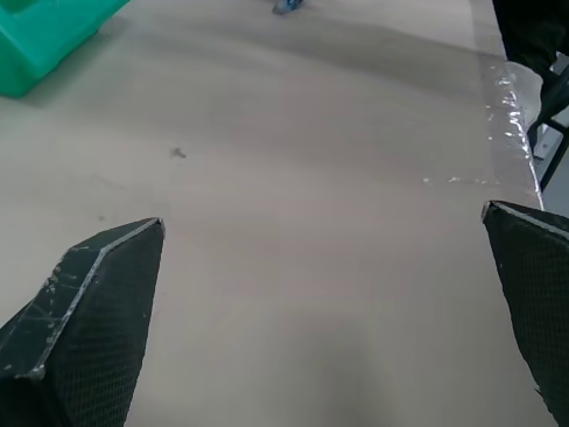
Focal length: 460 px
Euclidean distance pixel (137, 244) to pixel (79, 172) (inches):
5.0
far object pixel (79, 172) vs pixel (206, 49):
pixel (206, 49)
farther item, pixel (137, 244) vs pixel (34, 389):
pixel (137, 244)
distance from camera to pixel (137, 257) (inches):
3.3
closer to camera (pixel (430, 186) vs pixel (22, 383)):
pixel (22, 383)
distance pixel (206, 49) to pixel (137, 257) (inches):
8.9
